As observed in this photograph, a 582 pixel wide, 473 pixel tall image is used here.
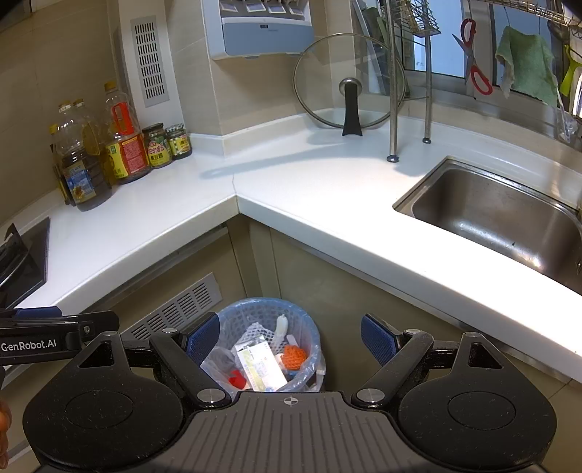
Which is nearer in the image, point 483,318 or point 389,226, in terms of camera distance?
point 483,318

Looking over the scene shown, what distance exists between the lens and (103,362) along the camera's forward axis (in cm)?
6.9

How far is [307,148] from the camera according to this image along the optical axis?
65.7 centimetres

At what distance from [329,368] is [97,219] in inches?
24.70

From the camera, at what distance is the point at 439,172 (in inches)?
20.99

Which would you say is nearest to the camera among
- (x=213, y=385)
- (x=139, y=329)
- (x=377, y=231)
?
(x=213, y=385)

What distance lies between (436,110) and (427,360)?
2.666 feet

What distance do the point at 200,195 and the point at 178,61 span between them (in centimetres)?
48.5

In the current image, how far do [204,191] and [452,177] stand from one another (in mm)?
573

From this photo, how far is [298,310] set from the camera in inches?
21.91

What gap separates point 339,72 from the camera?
779 millimetres

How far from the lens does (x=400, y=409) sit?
0.165 feet

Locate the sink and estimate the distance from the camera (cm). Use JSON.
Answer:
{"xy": [502, 215], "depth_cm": 53.0}

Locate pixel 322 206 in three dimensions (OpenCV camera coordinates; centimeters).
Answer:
(5.3, -7.0, 41.0)

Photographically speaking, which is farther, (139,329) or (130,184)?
(130,184)

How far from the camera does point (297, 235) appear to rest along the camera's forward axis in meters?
0.404

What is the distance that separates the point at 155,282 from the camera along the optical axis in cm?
43.9

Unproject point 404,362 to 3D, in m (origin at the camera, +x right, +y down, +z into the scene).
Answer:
(0.035, 0.033, 0.072)
